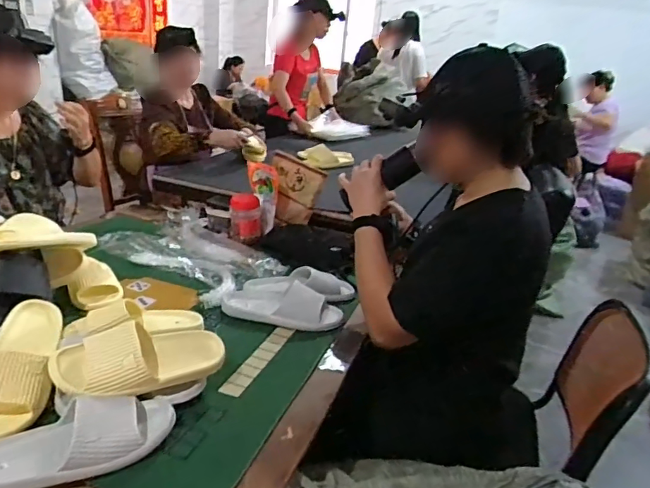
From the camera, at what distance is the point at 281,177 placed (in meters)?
1.604

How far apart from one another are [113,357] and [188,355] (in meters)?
0.119

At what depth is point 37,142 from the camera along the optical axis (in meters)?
1.562

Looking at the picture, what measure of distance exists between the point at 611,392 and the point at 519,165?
530 mm

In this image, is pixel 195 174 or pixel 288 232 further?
pixel 195 174

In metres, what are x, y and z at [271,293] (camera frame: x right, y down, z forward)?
(-0.130, 0.120, 1.177)

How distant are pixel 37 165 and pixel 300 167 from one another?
0.854 meters

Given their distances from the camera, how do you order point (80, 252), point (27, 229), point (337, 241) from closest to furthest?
point (27, 229)
point (80, 252)
point (337, 241)

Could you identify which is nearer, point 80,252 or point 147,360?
point 147,360

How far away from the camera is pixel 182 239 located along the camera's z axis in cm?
153.0

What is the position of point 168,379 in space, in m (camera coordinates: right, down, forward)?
(-0.251, 0.218, 0.774)

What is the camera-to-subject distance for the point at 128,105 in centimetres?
266.8

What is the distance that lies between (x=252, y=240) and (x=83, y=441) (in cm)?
98.6

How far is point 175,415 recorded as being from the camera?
2.396ft

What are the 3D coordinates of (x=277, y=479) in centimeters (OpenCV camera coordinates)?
(-6.6, 32.5, 66.4)

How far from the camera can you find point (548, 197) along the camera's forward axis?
1.936m

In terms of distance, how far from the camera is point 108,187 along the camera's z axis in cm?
252.0

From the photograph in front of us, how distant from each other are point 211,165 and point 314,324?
5.124ft

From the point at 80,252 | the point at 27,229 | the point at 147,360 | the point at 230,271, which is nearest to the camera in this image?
the point at 147,360

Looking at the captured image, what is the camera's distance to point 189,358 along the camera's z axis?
0.809 meters

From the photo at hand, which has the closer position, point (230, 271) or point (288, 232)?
point (230, 271)

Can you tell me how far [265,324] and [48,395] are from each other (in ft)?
1.449

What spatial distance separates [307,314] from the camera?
1101 millimetres
